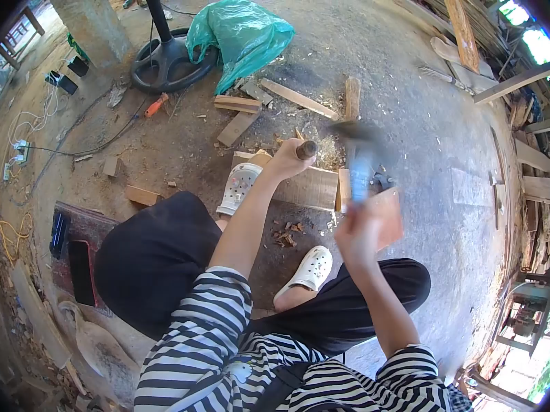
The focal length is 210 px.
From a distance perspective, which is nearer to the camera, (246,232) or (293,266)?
(246,232)

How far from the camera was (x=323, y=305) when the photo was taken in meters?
0.444

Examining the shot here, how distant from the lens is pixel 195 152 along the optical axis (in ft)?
2.135

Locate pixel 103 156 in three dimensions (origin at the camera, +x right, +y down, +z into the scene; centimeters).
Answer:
(-64.3, -19.5, 58.8)

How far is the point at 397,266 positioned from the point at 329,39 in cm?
102.9

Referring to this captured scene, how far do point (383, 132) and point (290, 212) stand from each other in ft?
1.775

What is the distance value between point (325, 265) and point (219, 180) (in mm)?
436

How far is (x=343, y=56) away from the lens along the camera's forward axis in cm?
76.9

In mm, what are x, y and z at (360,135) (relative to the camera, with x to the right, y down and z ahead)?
(333, -280, 750)

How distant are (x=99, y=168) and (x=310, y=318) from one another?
33.70 inches

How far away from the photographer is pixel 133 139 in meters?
0.615

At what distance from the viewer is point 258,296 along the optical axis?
645mm

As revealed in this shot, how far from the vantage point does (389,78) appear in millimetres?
819

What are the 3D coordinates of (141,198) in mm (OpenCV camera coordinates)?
(-420, -28, 571)

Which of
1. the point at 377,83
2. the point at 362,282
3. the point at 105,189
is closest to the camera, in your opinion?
the point at 362,282

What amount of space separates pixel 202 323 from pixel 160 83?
793 millimetres

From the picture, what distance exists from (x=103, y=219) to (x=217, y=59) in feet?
2.289

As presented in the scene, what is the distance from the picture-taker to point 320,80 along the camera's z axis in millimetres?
740

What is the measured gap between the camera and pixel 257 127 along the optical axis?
685 mm

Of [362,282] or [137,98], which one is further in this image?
[137,98]

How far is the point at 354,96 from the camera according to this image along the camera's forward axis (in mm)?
709

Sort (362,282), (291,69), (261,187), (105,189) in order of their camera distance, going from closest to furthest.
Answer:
(362,282)
(261,187)
(105,189)
(291,69)

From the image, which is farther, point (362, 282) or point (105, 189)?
point (105, 189)
